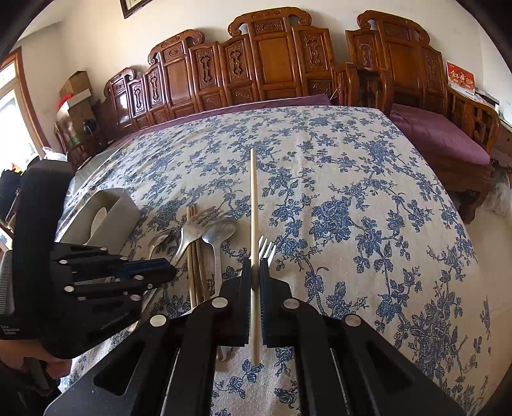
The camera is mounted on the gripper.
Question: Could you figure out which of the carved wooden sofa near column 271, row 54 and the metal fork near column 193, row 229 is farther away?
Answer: the carved wooden sofa

